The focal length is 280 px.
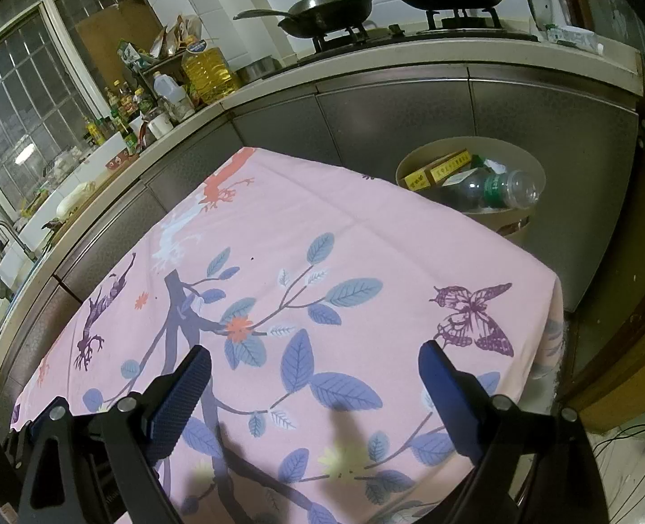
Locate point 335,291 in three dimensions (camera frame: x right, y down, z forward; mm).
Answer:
(12, 26, 239)

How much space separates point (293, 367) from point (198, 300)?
15.0 cm

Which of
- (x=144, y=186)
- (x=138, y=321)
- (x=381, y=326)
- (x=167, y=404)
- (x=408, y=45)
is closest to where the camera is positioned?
(x=167, y=404)

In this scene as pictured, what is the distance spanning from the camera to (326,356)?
0.21 metres

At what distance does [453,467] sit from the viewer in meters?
0.13

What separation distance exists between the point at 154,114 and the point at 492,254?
1.26m

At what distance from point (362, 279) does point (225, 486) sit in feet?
0.69

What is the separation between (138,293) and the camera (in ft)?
1.17

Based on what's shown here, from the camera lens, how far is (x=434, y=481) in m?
0.12

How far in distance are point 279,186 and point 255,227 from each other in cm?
8.4

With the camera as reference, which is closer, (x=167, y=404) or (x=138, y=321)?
(x=167, y=404)

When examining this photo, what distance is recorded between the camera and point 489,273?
0.20 metres

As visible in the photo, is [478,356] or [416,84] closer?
[478,356]

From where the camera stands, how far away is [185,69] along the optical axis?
86.3cm

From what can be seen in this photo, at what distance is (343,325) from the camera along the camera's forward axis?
21.9 centimetres

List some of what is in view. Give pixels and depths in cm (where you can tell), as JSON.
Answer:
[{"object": "round beige bin", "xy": [531, 168], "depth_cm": 29.8}, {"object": "clear plastic bottle", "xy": [491, 188]}]

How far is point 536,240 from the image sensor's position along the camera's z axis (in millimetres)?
540

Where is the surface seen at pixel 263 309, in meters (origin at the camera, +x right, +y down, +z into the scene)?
(-0.055, 0.044, 0.250)
